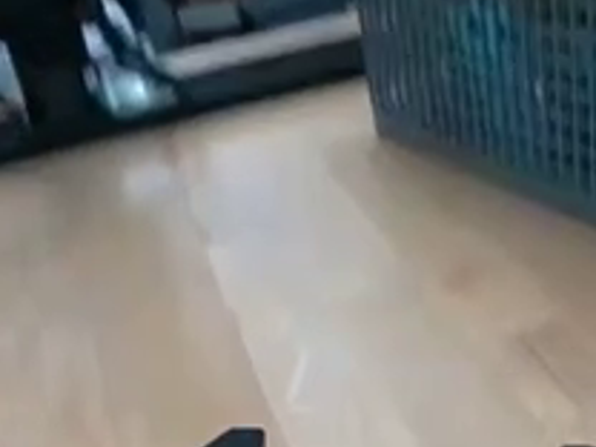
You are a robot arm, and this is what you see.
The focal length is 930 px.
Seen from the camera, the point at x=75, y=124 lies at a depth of 700 mm.
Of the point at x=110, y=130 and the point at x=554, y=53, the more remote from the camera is the point at x=110, y=130.
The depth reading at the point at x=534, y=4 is 452 mm.
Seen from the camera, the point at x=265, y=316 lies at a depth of 449 mm.
